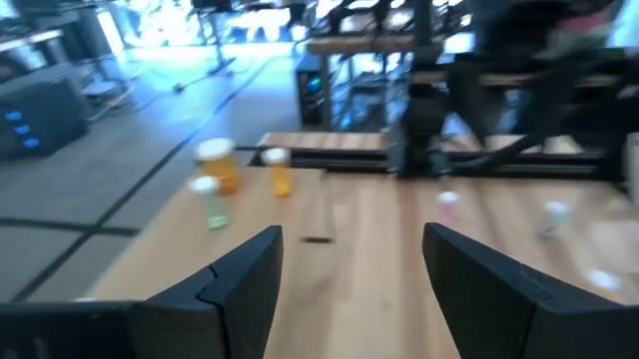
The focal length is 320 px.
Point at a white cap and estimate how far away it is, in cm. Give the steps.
Location: (214, 149)
Endpoints: (196, 149), (234, 149)
Size in the image = 234 - 196 = 38 px
Actual size ≈ 4.8 cm
Depth = focal length · actual size / size in the image = 320 · 4.8 / 38 = 40.4 cm
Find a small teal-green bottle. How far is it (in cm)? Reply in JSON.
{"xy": [205, 184], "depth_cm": 35.6}
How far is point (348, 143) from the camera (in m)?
0.826
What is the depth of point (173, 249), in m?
0.361
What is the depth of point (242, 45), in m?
4.025
